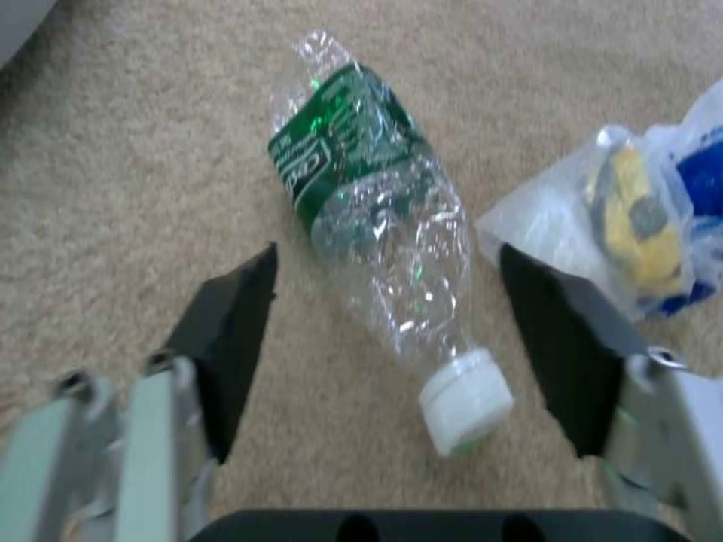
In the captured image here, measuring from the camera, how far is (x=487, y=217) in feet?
0.625

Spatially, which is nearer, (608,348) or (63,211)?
(608,348)

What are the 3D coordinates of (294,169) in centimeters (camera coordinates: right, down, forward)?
(-3.4, -3.7, 18.3)

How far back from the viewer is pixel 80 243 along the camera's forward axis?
185 millimetres

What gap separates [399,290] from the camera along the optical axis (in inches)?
6.57

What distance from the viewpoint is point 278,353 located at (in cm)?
17.2

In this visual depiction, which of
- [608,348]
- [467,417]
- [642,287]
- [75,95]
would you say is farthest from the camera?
[75,95]

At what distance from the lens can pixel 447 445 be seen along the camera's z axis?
140 millimetres

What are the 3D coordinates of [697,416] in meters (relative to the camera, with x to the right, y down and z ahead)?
(0.058, 0.019, 0.063)

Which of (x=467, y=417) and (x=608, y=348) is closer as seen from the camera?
(x=608, y=348)

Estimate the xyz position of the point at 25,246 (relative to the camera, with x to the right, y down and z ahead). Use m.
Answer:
(-0.168, -0.008, 0.182)

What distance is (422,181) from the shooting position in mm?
173

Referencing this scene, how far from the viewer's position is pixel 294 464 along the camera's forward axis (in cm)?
15.2

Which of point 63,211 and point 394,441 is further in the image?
point 63,211

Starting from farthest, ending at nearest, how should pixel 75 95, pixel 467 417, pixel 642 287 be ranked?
pixel 75 95, pixel 642 287, pixel 467 417

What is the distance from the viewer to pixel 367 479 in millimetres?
153

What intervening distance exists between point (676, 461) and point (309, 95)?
17.7cm

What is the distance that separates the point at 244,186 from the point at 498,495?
0.583 ft

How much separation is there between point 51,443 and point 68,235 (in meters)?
0.159

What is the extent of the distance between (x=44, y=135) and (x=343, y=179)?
185 millimetres

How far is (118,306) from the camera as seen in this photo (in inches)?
6.82

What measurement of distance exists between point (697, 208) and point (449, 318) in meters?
0.120

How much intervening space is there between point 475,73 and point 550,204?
15.3 centimetres
